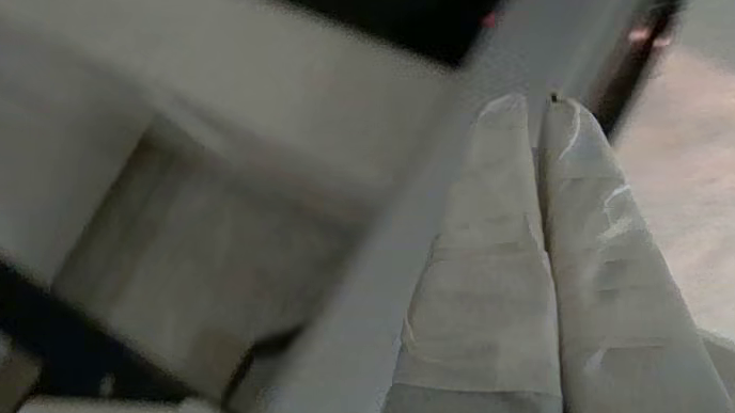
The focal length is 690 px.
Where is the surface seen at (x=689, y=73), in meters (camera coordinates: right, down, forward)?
(0.235, -0.097, 0.471)

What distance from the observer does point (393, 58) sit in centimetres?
52.8

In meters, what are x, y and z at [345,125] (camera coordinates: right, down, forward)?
(-0.015, -0.062, 0.523)

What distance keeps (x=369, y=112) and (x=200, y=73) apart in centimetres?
14.3

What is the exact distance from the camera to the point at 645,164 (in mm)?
463

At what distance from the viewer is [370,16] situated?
0.54m

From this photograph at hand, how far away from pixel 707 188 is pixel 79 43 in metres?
0.51

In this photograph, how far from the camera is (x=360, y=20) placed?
54.1 centimetres

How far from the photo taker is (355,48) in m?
0.54

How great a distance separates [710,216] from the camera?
1.459 feet

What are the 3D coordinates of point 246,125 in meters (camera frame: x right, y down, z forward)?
(-0.091, -0.063, 0.542)

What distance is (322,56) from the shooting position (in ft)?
1.78

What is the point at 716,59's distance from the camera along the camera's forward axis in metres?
0.47

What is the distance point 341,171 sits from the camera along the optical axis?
517 millimetres
